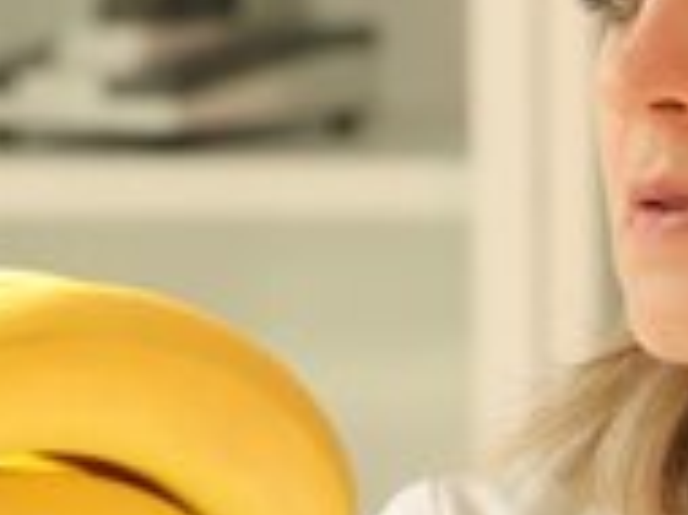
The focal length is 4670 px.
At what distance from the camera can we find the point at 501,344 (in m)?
2.68

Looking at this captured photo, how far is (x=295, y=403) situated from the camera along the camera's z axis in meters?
1.29

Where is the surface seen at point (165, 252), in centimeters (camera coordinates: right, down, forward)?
(-11, 0, 293)

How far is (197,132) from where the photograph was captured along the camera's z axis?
2.79m

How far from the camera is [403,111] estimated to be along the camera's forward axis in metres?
2.87

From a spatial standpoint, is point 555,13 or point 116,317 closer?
point 116,317

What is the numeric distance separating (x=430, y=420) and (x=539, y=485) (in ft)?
3.65

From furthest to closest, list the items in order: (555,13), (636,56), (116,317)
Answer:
(555,13) → (636,56) → (116,317)

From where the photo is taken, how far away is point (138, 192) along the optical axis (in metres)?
2.75

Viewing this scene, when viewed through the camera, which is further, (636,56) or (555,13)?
(555,13)

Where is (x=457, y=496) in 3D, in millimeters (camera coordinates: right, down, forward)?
(43, 90, 1768)

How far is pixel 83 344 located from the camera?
1244 mm

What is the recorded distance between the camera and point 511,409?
106 inches

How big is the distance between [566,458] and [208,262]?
1.18 metres

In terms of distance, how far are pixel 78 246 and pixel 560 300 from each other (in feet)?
1.24

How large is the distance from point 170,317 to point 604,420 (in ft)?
1.69

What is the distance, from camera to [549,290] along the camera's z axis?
8.76ft

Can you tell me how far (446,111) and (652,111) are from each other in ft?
4.46

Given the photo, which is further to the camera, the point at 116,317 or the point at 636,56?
the point at 636,56

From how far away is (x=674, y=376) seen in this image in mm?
1739

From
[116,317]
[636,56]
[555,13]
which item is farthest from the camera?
[555,13]

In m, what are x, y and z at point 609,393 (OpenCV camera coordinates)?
(0.10, 0.05, 1.77)

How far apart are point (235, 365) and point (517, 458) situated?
0.52m
